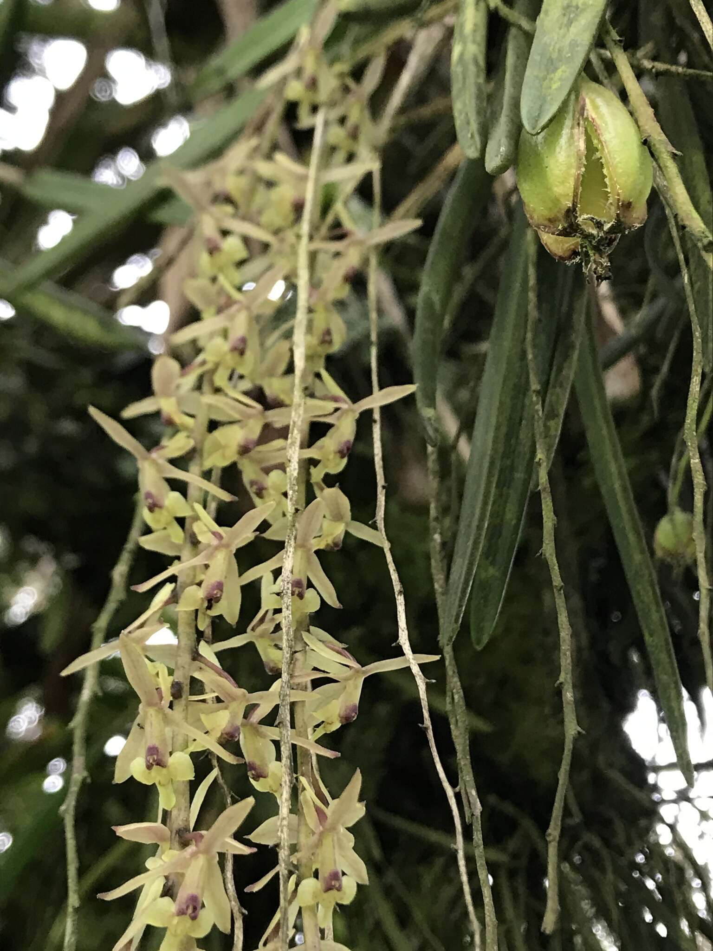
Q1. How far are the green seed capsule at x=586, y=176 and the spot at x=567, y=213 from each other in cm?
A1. 0.7

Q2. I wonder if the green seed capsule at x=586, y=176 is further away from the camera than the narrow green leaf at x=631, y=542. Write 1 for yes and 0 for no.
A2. 0

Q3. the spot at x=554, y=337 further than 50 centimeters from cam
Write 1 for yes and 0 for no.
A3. 0

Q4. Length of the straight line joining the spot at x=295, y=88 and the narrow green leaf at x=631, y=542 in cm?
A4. 13.5

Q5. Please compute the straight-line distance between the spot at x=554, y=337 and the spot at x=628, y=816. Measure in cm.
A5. 10.8

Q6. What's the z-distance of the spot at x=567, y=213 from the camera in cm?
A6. 14.8

